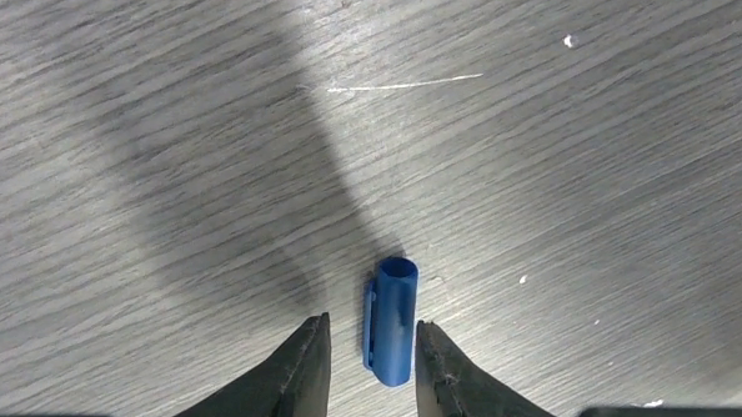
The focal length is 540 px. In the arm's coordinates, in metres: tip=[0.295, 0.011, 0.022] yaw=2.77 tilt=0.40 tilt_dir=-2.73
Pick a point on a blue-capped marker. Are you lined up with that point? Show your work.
Blue-capped marker: at (392, 286)
Where the gripper would land: (363, 312)
Offset right in the image ~ 0.008 m
Offset up in the image ~ 0.011 m
Image right, in the arm's axes = (cos(yaw), sin(yaw)) = (cos(2.77), sin(2.77)) = (-0.932, 0.363)
Image up, in the arm's axes = (-sin(yaw), cos(yaw)) = (-0.363, -0.932)
Move = offset right * image right + offset up * image up = 0.008 * (-0.932, 0.363) + 0.011 * (-0.363, -0.932) = (-0.011, -0.007) m
Target = tip + move = (0.295, 0.011) + (-0.011, -0.007) = (0.284, 0.004) m
Distance to move = sqrt((-0.011)**2 + (-0.007)**2) = 0.013 m
Lined up (within 0.02 m)? 0.013 < 0.02, so yes
